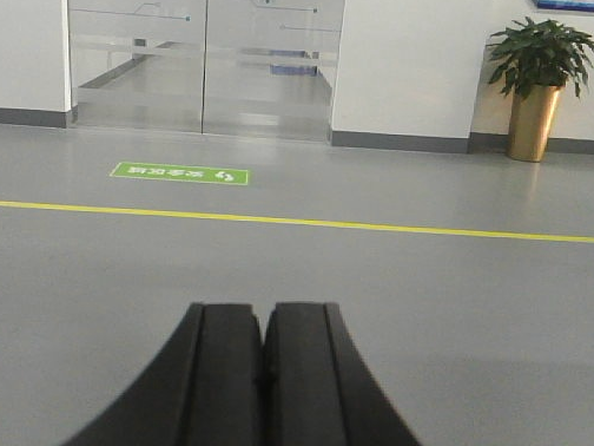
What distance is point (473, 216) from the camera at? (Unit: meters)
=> Roughly 2.919 m.
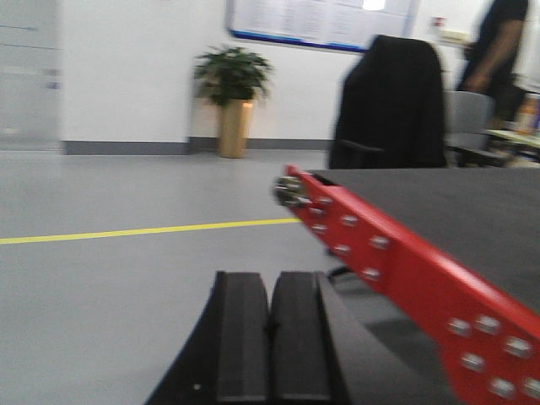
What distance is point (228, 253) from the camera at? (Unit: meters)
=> Roughly 2.091 m.
